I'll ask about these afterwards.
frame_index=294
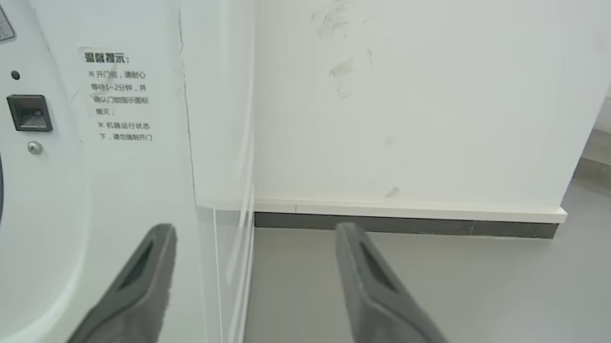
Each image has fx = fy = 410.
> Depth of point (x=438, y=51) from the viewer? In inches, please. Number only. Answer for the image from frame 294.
30.8
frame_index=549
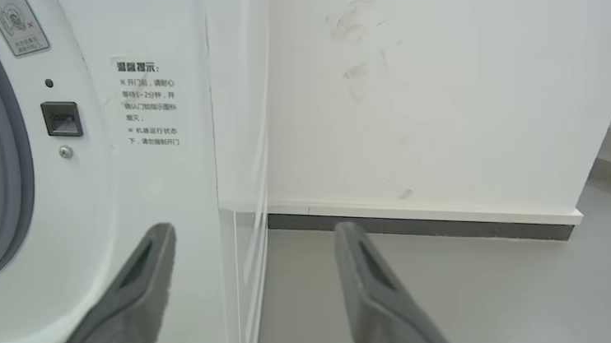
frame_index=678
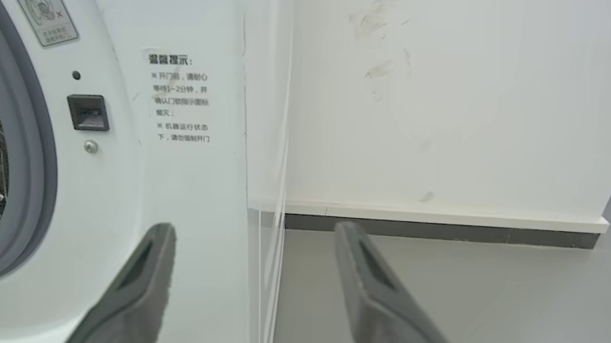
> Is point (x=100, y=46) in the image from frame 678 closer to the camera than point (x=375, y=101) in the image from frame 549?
Yep.
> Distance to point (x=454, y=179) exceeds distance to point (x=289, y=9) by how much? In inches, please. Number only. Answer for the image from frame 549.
5.8
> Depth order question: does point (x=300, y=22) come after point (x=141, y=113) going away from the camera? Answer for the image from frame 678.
Yep.
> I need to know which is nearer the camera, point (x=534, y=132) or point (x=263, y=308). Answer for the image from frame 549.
point (x=263, y=308)
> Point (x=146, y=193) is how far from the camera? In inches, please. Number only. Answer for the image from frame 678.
9.5
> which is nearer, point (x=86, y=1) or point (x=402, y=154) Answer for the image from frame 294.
point (x=86, y=1)
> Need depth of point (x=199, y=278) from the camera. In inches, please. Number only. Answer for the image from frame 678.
10.7
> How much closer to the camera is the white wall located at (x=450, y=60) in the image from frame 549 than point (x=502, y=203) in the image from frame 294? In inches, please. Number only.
5.2
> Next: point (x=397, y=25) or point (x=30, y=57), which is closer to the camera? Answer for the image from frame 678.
point (x=30, y=57)
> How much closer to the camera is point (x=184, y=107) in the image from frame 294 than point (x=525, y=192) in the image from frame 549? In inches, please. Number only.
27.5
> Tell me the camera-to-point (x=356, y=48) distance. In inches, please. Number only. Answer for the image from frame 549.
31.0
